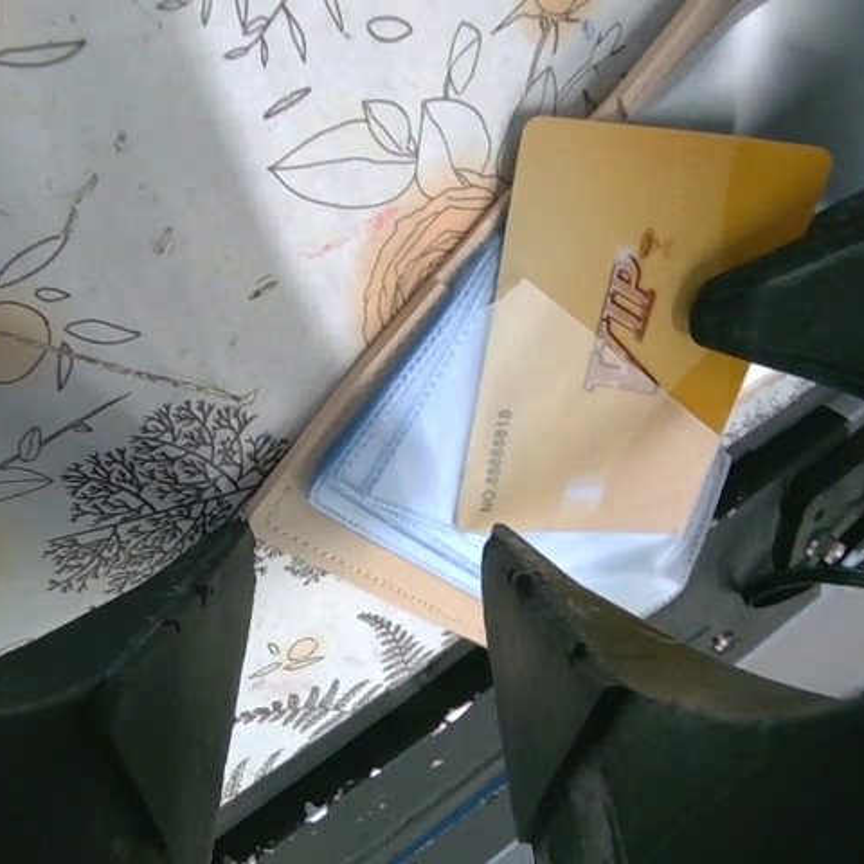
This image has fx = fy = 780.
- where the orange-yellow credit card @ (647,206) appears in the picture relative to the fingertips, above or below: above
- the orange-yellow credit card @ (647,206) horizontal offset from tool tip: 5 cm to the right
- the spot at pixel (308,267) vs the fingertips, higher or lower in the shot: higher
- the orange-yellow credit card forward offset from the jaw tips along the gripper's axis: 4 cm
